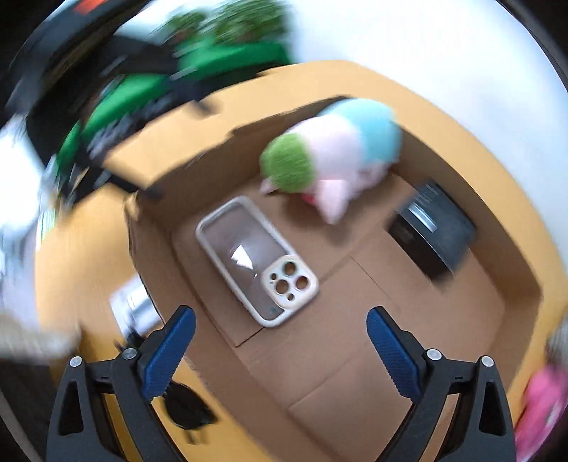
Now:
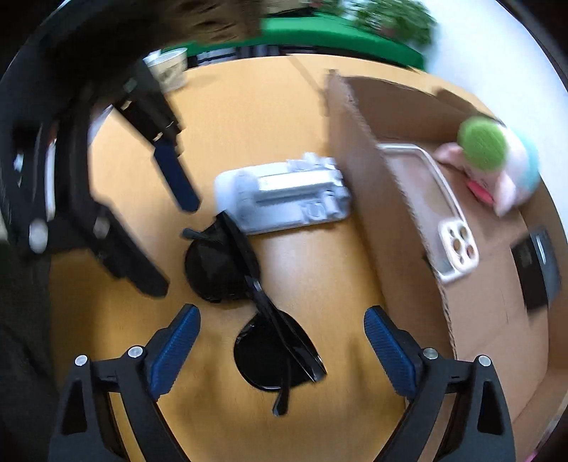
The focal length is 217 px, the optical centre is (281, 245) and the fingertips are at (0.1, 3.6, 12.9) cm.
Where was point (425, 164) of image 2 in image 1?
[246, 210]
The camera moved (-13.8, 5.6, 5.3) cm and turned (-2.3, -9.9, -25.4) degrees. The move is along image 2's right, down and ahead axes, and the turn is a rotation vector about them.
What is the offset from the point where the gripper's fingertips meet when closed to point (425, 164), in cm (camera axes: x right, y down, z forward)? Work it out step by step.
Same point in image 1: (246, 210)
Lens distortion: too large to triangulate
Estimated depth ≈ 19.9 cm
Right of the camera ≈ 16.8 cm
Down from the camera ≈ -9.5 cm
From the fingertips = (right, down, depth) - fingertips = (16.8, -9.5, 19.9) - (0.1, 3.6, 12.9) = (16.7, -13.1, 7.0) cm
Is that point where the fingertips would close? no
